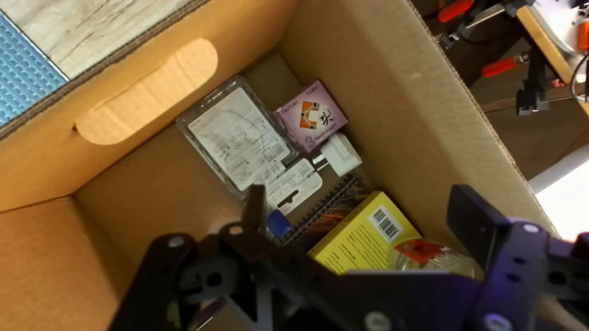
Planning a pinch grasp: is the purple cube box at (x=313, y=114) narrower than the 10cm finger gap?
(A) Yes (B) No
A
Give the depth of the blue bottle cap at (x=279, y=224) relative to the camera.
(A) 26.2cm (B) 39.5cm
B
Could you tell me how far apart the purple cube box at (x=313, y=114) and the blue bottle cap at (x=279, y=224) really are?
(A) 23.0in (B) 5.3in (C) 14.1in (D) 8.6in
B
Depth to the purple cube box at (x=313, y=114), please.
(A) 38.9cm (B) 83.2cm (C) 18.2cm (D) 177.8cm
A
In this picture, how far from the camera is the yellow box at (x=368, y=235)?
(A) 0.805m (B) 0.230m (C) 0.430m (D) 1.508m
C
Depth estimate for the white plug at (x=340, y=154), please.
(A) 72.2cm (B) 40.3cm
B
